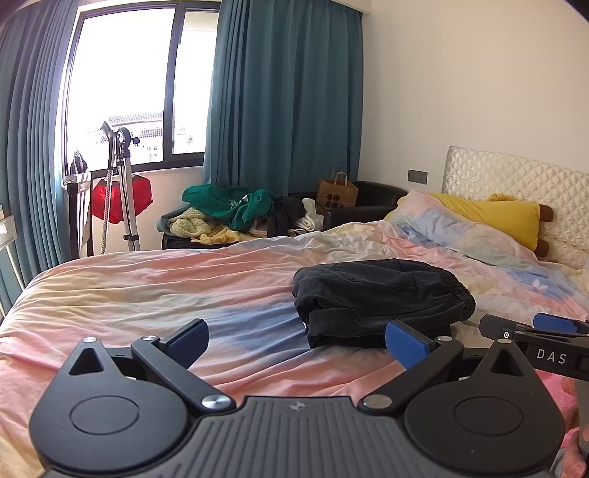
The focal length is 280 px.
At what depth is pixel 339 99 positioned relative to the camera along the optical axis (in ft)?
7.268

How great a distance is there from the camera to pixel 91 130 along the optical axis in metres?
1.635

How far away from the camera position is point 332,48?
204.4 centimetres

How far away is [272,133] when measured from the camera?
205.3 centimetres

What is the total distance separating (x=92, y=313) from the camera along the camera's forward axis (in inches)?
20.08

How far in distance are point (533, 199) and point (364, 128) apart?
5.514 feet

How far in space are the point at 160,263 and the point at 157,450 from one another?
0.805 metres

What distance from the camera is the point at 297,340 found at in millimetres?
502

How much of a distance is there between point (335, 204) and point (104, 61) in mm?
2294

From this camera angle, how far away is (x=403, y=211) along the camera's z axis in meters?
1.384

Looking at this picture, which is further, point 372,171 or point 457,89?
point 372,171

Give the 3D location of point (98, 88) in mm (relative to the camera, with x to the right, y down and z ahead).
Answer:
(-1554, -1238, 1551)

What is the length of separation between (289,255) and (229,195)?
1.179m

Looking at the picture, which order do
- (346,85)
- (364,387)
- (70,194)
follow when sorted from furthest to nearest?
(346,85) → (70,194) → (364,387)

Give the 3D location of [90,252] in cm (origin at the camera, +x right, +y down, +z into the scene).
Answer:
(-116.2, 5.1, 126.9)

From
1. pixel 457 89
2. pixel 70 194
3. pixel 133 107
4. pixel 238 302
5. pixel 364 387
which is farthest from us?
pixel 133 107

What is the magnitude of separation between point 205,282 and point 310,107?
1.922 m

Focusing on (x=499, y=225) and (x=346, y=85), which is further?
(x=346, y=85)

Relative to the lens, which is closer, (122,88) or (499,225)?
(499,225)

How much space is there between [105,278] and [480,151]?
187.6 cm

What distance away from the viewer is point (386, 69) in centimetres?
193.9

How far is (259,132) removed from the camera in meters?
1.999

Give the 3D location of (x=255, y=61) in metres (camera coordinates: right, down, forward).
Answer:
(-0.303, -1.365, 1.800)
